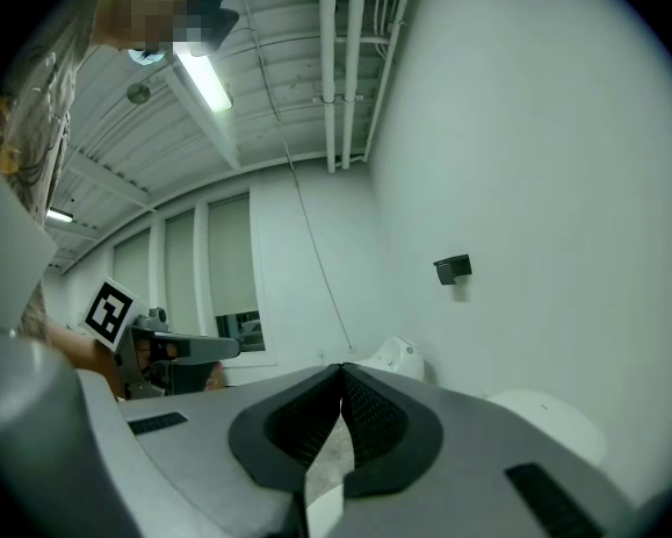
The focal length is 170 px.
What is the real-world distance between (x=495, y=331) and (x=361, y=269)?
1.41 m

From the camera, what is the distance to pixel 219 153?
1716 mm

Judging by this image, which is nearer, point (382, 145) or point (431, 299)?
point (431, 299)

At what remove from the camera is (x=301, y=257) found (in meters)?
1.94

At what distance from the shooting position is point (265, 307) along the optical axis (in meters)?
1.85

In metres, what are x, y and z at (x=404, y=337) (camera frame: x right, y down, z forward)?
(0.710, 0.714, 1.665)

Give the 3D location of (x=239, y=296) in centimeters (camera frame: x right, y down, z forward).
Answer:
(-116.2, 33.1, 194.9)

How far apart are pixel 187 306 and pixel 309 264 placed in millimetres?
1754

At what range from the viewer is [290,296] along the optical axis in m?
1.87

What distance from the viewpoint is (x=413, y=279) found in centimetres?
136.3

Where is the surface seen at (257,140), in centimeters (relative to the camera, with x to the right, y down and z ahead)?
(-96.6, -156.3, 175.4)

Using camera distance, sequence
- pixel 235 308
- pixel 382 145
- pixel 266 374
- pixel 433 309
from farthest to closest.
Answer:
pixel 235 308
pixel 266 374
pixel 382 145
pixel 433 309

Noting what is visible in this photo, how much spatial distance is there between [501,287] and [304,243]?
5.876ft

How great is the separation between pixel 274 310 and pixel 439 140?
2030mm

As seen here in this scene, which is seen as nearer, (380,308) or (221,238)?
(380,308)

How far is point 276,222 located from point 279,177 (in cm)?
67.0

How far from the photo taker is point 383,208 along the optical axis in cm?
182.0

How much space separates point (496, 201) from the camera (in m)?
0.51

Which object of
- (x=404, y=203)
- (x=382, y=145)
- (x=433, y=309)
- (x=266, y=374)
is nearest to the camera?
(x=433, y=309)

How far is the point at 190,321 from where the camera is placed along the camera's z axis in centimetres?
186.2

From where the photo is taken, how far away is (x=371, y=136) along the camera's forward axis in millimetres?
1599

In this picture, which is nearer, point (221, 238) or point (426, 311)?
point (426, 311)

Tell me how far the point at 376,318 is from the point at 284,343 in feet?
3.41
